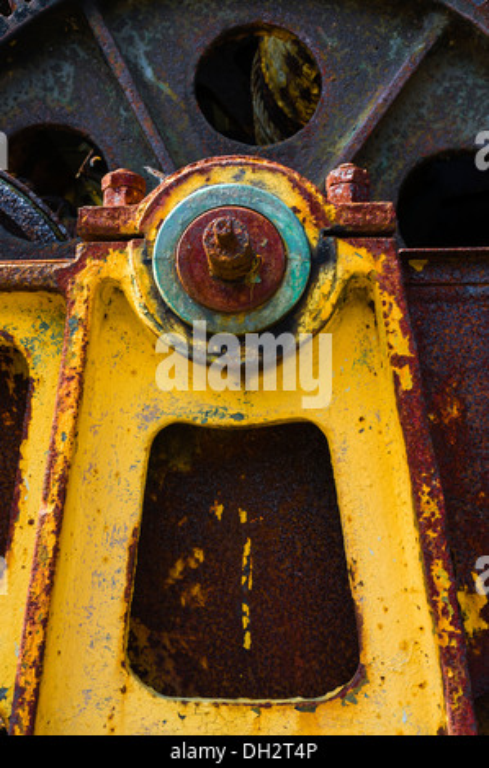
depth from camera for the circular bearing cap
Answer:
Roughly 105.9cm
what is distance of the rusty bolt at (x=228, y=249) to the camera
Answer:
Roughly 102.5cm
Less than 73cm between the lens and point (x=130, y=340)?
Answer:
No
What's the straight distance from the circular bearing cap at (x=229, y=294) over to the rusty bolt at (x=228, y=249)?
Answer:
Roughly 5.4cm
